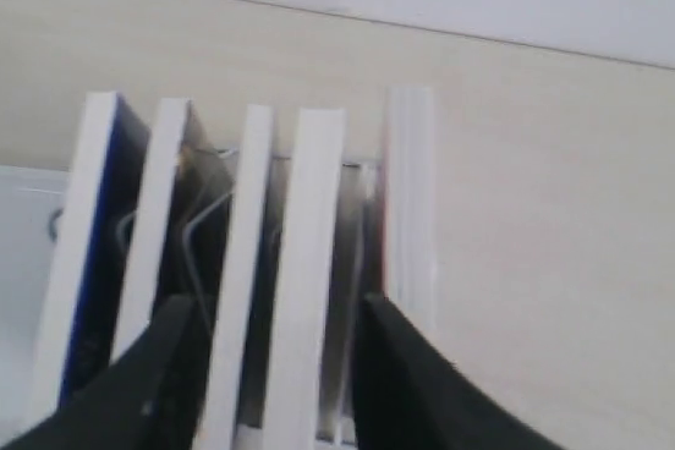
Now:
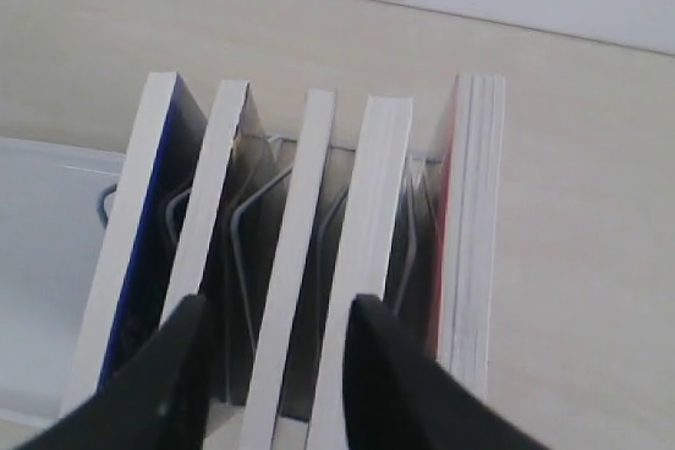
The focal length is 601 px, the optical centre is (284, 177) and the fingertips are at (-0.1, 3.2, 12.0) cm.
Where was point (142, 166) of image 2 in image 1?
[87, 185]
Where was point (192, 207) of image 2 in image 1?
[140, 223]
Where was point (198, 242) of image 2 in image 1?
[148, 258]
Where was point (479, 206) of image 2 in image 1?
[416, 214]
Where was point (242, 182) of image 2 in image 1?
[195, 196]
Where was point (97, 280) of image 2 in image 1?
[47, 300]
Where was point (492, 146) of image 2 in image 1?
[425, 155]
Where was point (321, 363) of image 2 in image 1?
[269, 372]
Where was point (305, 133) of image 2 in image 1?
[246, 147]
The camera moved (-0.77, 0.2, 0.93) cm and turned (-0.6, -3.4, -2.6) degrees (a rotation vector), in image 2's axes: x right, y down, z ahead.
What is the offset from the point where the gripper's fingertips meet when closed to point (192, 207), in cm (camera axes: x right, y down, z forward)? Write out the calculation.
In image 1: (140, 223)
Lens distortion: small
Without the rotation = (140, 223) rotated by (0.6, 3.4, 2.6) degrees = (176, 210)
Shift in x = 176 − 192 = -16 px
Pixels from centre = 176 − 284 = -108 px
Depth = (focal length × move right − pixels from centre × move ahead) / shift = (601 × (-0.77) − (-108) × 0.93) / (-16) = (-462.77 − (-100.44)) / (-16) = -362.33 / (-16) = 22.6 cm
Right of the camera = (x − centre x) × depth / focal length = (192 − 284) × 22.6 / 601 = -3.5 cm
Down from the camera = (y − centre y) × depth / focal length = (207 − 177) × 22.6 / 601 = 1.1 cm
Offset = (right, down, depth) − fingertips = (-3.5, 1.1, 22.6) − (-0.1, 3.2, 12.0) = (-3.4, -2.1, 10.6) cm
Would closing now pinch that exact spot? no
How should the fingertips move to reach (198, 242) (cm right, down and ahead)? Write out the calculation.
In image 1: (148, 258)
Lens distortion: small
Without the rotation = (148, 258) rotated by (0.6, 3.4, 2.6) degrees = (182, 245)
Shift in x = 182 − 198 = -16 px
Pixels from centre = 182 − 284 = -102 px
Depth = (focal length × move right − pixels from centre × move ahead) / shift = (601 × (-0.77) − (-102) × 0.93) / (-16) = (-462.77 − (-94.86)) / (-16) = -367.91 / (-16) = 23.0 cm
Right of the camera = (x − centre x) × depth / focal length = (198 − 284) × 23.0 / 601 = -3.3 cm
Down from the camera = (y − centre y) × depth / focal length = (242 − 177) × 23.0 / 601 = 2.5 cm
Offset = (right, down, depth) − fingertips = (-3.3, 2.5, 23.0) − (-0.1, 3.2, 12.0) = (-3.2, -0.7, 11.0) cm
Would closing now pinch that exact spot? no
